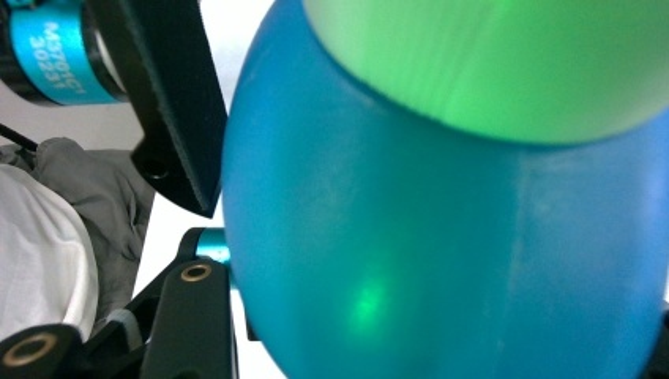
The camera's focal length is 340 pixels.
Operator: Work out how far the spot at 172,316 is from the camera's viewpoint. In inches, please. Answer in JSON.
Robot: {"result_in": 2.4}
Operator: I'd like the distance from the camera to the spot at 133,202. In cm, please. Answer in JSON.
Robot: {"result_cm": 39.7}
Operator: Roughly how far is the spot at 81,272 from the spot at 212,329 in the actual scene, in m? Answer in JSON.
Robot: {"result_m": 0.366}
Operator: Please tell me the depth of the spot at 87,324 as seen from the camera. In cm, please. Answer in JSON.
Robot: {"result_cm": 33.1}
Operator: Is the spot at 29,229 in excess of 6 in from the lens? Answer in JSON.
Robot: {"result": true}
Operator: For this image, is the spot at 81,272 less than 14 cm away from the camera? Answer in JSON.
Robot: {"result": false}
